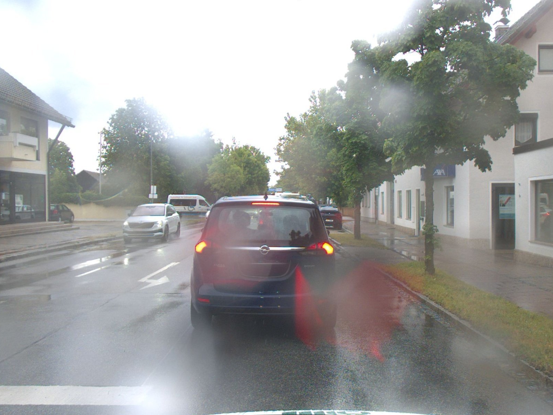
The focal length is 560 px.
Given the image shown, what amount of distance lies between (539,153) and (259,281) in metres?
10.8

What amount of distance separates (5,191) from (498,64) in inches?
1038

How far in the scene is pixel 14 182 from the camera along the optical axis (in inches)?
1166

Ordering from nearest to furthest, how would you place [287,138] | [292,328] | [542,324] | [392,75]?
1. [292,328]
2. [542,324]
3. [392,75]
4. [287,138]

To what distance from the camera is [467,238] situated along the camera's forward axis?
20.4m

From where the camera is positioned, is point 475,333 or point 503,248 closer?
point 475,333

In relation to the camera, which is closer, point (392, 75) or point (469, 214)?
point (392, 75)

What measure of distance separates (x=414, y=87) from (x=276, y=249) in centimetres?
544

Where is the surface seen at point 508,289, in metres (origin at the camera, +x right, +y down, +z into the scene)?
(4.32, 1.45, 10.22)

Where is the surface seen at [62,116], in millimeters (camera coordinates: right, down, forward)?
(-12716, -5168, 33574)

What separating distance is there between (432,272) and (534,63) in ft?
14.4

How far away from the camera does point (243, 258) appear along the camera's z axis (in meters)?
6.29

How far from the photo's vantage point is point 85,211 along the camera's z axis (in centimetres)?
4610

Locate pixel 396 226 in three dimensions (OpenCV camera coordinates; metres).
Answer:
(7.81, 1.14, 36.03)

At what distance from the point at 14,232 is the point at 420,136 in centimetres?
2176

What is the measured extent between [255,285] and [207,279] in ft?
1.81

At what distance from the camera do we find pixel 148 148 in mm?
54684

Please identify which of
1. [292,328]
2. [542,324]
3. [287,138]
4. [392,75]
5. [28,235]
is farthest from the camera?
[287,138]

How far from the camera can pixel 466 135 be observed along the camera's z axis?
1080 cm

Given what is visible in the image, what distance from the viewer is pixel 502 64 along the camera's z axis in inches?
424

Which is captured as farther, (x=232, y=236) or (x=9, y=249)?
(x=9, y=249)

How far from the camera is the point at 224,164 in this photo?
7038 cm

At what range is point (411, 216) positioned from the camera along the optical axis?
32.6 m
